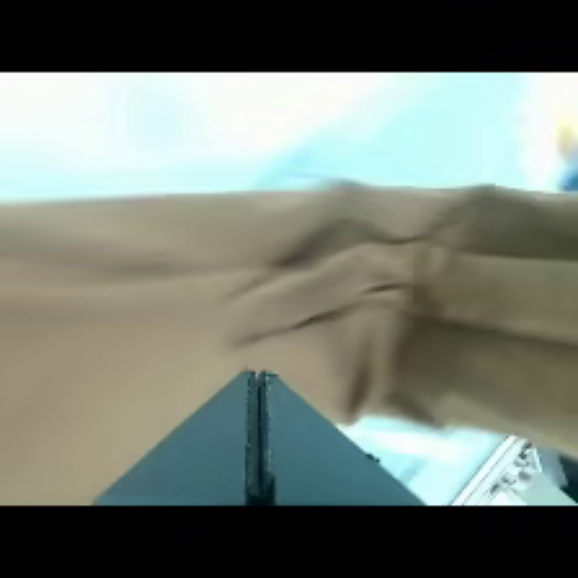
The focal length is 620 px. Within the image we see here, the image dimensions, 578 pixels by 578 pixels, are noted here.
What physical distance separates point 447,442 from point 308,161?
0.266 m

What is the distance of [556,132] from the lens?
0.496 metres

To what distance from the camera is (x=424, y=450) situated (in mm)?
481

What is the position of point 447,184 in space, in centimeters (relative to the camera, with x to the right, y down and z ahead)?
(12.5, -8.1, 43.5)

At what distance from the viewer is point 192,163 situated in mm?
320

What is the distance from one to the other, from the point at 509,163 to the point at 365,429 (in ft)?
0.749

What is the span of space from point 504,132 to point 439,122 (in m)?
0.072

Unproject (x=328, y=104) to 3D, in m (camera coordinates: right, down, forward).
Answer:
(0.035, -0.114, 0.361)

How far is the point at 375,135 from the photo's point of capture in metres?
0.387

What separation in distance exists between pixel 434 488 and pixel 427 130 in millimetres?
282

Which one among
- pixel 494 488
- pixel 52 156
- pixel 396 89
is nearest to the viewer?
pixel 52 156

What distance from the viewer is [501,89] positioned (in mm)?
446

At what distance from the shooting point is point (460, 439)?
19.93 inches

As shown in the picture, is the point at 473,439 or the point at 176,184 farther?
the point at 473,439

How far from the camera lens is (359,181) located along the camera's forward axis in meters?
0.389

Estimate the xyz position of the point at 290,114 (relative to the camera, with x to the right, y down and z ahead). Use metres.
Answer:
(0.012, -0.104, 0.347)

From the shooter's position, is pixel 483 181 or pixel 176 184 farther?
pixel 483 181

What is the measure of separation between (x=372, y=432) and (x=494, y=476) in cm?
17.3

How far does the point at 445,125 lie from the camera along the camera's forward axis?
0.420 m

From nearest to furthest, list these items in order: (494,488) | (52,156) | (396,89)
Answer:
(52,156), (396,89), (494,488)

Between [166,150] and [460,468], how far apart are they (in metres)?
0.365

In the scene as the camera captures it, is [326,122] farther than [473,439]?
No

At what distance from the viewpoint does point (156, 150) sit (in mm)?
307
